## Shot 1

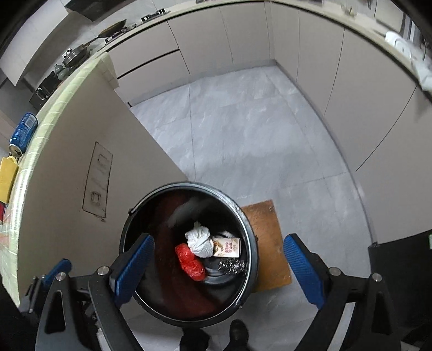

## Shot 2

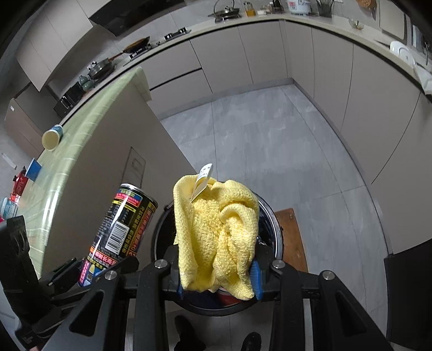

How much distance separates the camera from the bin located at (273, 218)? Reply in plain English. About 0.251 m from the camera.
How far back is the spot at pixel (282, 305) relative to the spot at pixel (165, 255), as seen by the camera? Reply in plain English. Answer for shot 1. Around 0.260 m deeper.
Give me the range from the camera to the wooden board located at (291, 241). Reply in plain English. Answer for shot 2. Estimated at 0.424 m.
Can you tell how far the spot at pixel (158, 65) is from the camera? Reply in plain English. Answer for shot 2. 1.307 m from the camera.
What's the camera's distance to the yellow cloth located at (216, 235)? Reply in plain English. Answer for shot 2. The camera is 0.094 m from the yellow cloth located at (216, 235).
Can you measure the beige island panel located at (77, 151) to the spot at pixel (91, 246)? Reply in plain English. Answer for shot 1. About 0.211 m, straight-line.
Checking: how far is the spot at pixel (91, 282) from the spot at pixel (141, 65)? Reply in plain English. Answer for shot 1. I get 1.763 m.
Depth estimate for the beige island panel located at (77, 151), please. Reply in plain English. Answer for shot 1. The camera is 0.288 m from the beige island panel located at (77, 151).
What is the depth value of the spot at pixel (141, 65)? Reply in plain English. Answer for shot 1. It's 1.259 m away.
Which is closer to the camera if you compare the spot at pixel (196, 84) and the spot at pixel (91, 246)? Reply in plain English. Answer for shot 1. The spot at pixel (91, 246) sits closer.
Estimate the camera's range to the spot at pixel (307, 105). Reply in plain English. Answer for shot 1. Roughly 1.131 m from the viewpoint.
